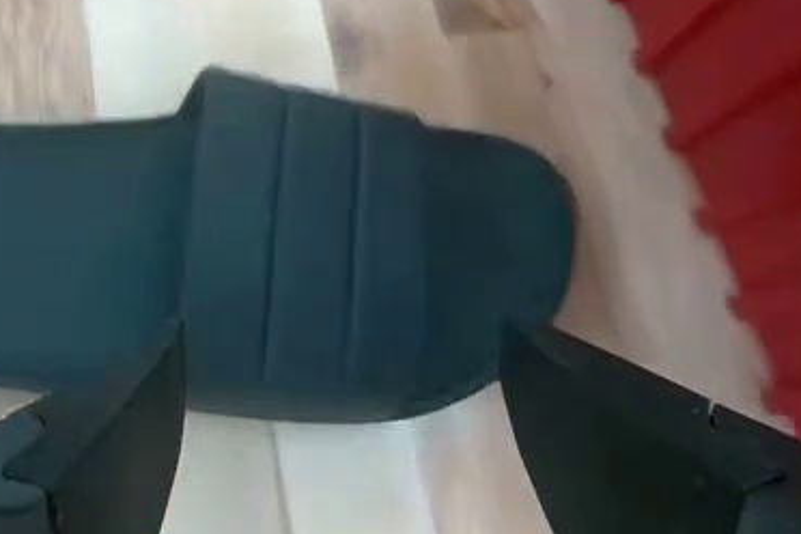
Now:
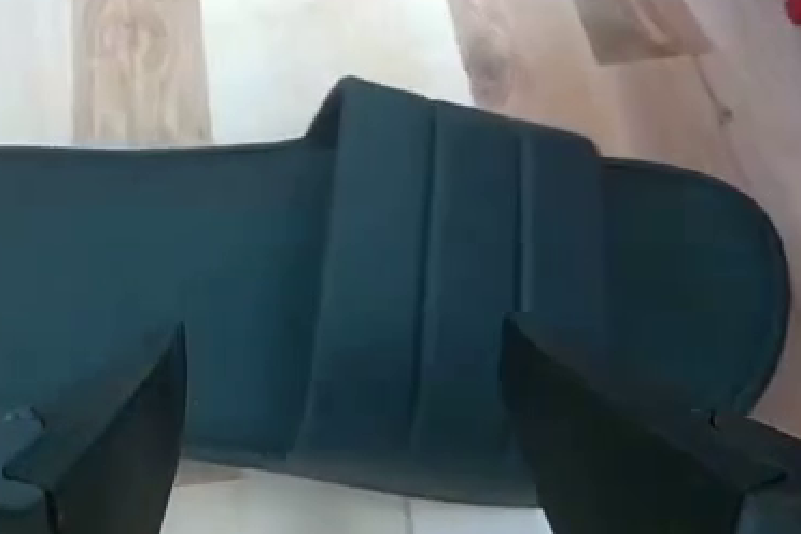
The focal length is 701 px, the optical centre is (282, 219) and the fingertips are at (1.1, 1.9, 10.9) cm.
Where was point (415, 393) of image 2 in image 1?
[265, 336]
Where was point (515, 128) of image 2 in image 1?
[355, 109]
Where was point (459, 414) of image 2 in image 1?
[304, 353]
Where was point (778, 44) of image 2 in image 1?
[595, 18]
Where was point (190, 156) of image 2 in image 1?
[68, 131]
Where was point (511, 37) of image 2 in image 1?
[370, 9]
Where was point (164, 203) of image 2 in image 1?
[49, 175]
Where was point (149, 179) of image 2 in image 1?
[29, 155]
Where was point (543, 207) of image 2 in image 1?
[372, 180]
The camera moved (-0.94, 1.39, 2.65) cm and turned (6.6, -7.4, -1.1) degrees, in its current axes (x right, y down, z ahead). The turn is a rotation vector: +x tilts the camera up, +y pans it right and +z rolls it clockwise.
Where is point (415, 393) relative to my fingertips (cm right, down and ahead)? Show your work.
Match in image 1: (265, 336)
Lens distortion: small
With the camera's turn undone = (265, 336) rotated by (-6.6, 7.4, 1.1) degrees = (354, 422)
Shift in x = 354 - 415 = -61 px
Pixels from centre = 354 - 282 = 72 px
Depth = (focal length * move right - pixels from centre * move ahead) / shift = (701 * (-0.94) - 72 * 2.65) / (-61) = (-658.94 - 190.8) / (-61) = -849.74 / (-61) = 13.9 cm
Right of the camera = (x - centre x) * depth / focal length = (415 - 282) * 13.9 / 701 = 2.6 cm
Down from the camera = (y - centre y) * depth / focal length = (393 - 219) * 13.9 / 701 = 3.5 cm
From the fingertips = (right, down, depth) - fingertips = (2.6, 3.5, 13.9) - (1.1, 1.9, 10.9) = (1.5, 1.6, 3.0) cm
Would closing now pinch that exact spot? no
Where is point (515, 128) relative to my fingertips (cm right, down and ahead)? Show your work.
Match in image 1: (355, 109)
Lens distortion: small
With the camera's turn undone = (355, 109) rotated by (-6.6, 7.4, 1.1) degrees = (448, 192)
Shift in x = 448 - 515 = -67 px
Pixels from centre = 448 - 282 = 166 px
Depth = (focal length * move right - pixels from centre * move ahead) / shift = (701 * (-0.94) - 166 * 2.65) / (-67) = (-658.94 - 439.9) / (-67) = -1098.84 / (-67) = 16.4 cm
Right of the camera = (x - centre x) * depth / focal length = (515 - 282) * 16.4 / 701 = 5.5 cm
Down from the camera = (y - centre y) * depth / focal length = (128 - 219) * 16.4 / 701 = -2.1 cm
From the fingertips = (right, down, depth) - fingertips = (5.5, -2.1, 16.4) - (1.1, 1.9, 10.9) = (4.4, -4.0, 5.5) cm
Would closing now pinch that exact spot? no
